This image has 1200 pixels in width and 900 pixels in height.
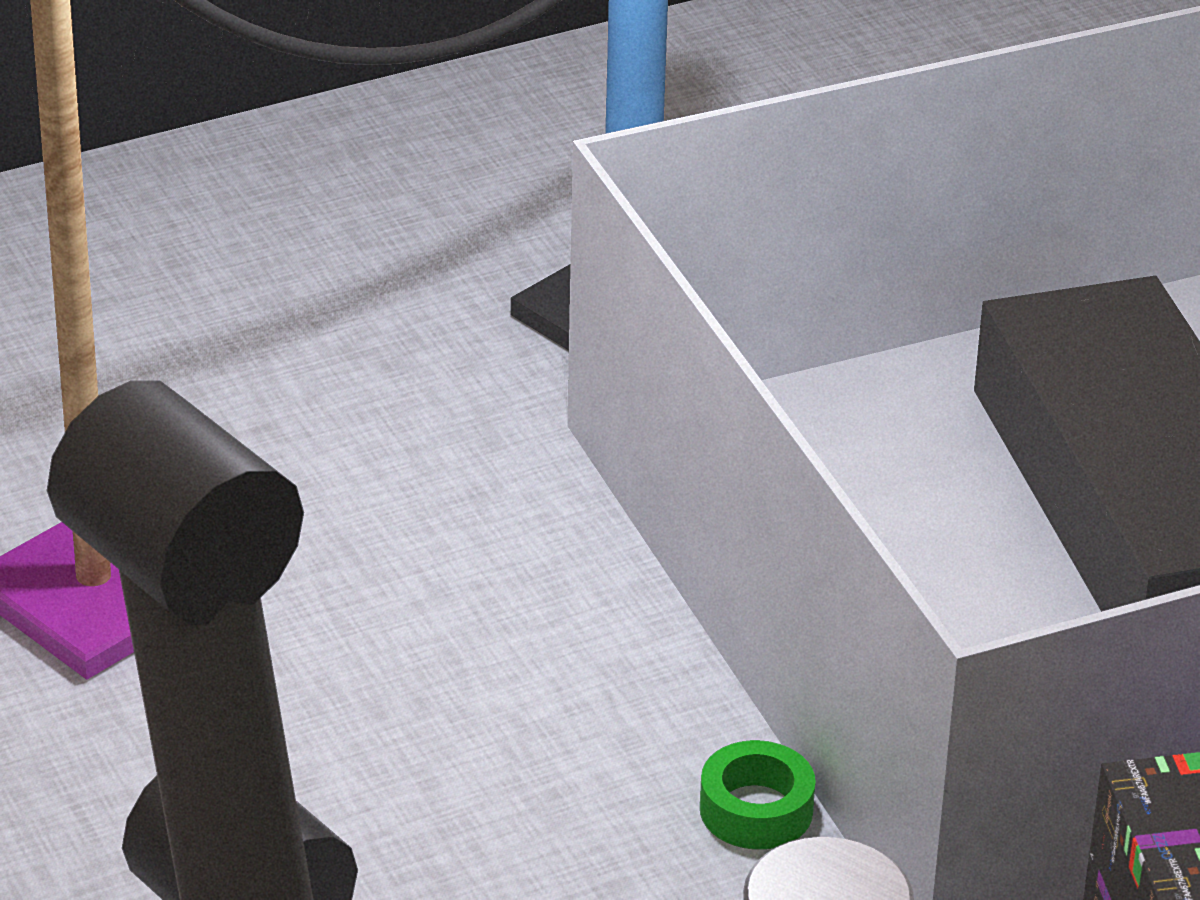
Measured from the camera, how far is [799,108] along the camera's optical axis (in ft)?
6.24

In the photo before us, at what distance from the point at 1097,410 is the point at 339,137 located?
498mm

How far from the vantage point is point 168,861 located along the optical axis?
1.54 m

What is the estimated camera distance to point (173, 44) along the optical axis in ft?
7.02

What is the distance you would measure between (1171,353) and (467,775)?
42.1 cm

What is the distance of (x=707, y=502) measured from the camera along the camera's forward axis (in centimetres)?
180.5

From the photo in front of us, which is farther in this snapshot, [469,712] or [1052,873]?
[469,712]

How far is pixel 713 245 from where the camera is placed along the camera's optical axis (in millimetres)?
1932

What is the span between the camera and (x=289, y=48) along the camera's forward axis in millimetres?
1773

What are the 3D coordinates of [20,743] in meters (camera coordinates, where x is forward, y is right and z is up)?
(1.777, -0.261, -0.132)

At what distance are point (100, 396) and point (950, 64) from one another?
0.63 meters

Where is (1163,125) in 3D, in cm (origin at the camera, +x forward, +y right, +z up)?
(200.5, 28.6, 16.5)

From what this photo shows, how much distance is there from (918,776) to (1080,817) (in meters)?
0.08

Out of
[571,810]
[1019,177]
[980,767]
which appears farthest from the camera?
[1019,177]

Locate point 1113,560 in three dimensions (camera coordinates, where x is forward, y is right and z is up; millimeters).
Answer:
(1832, 238, -51)

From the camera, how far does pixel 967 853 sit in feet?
5.41

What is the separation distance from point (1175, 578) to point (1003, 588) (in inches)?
4.10

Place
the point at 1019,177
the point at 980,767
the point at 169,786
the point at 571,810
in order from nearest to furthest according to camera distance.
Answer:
the point at 169,786
the point at 980,767
the point at 571,810
the point at 1019,177

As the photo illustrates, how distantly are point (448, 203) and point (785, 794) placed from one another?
1.610ft

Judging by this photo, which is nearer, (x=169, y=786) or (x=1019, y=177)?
(x=169, y=786)

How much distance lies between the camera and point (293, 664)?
5.982 feet

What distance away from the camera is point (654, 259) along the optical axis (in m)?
1.80
